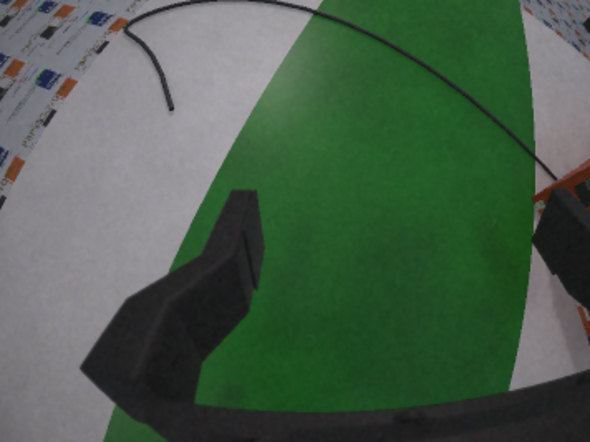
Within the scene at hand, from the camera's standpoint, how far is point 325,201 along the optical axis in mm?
183

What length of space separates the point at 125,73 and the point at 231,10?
0.088 m

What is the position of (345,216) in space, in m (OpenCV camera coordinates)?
(0.027, -0.003, 0.183)

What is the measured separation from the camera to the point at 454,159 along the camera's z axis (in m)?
0.209

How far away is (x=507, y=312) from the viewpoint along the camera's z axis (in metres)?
0.185

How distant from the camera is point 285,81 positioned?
201mm

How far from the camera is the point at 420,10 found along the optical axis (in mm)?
254

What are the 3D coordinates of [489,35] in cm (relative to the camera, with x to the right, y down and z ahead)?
(19.0, -18.2, 26.8)

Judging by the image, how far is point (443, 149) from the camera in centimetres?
21.0

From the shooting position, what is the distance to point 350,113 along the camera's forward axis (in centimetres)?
20.3

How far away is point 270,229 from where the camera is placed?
0.173 m

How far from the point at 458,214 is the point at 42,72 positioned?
1238mm

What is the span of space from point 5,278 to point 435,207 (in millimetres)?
246

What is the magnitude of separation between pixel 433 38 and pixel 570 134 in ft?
0.554

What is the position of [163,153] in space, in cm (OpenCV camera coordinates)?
(-7.1, -3.5, 17.4)

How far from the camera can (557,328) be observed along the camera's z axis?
18.9 cm
